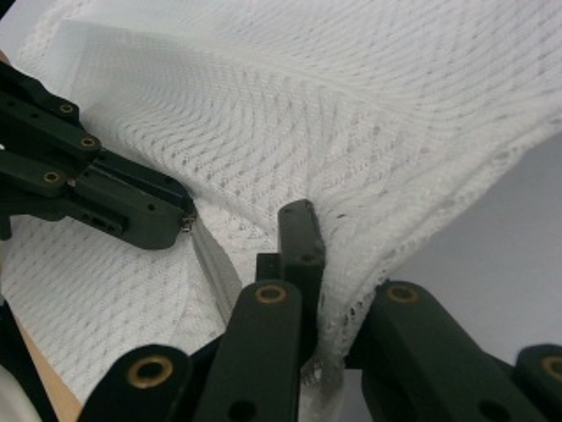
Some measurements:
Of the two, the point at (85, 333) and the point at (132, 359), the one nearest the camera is the point at (132, 359).
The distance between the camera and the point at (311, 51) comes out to 0.167 m.
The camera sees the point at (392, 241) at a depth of 0.084 m.
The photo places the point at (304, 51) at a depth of 0.169 m.
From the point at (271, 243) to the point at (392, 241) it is 0.052 m.
